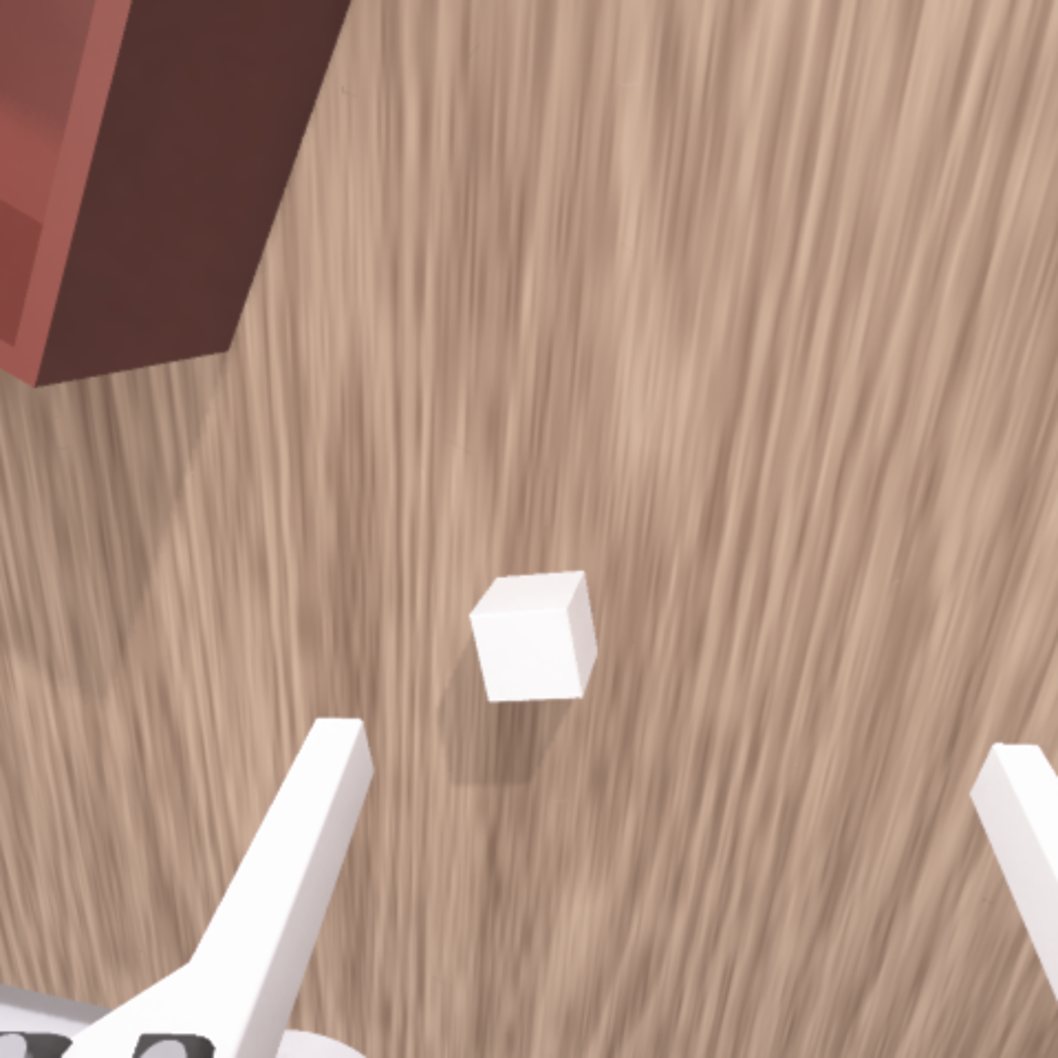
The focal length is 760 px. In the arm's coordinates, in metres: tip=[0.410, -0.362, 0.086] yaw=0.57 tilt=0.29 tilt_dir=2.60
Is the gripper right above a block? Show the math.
Block: pixel (536, 638)
Where the gripper would land: (704, 500)
Gap right in the picture ≈ -0.045 m
Gap up in the picture ≈ -0.037 m
Picture right, in the arm's axes = (cos(yaw), sin(yaw)) = (cos(0.57), sin(0.57)) = (0.842, 0.540)
Picture up, in the arm's axes = (-sin(yaw), cos(yaw)) = (-0.540, 0.842)
Move = gap right * picture right + gap up * picture up = -0.045 * (0.842, 0.540) + (-0.037) * (-0.540, 0.842) = (-0.018, -0.055) m
Target = tip + move = (0.410, -0.362) + (-0.018, -0.055) = (0.392, -0.417) m
Distance to move = sqrt((-0.018)^2 + (-0.055)^2) = 0.058 m
Lined up (within 0.02 m)? 0.058 >= 0.02, so no
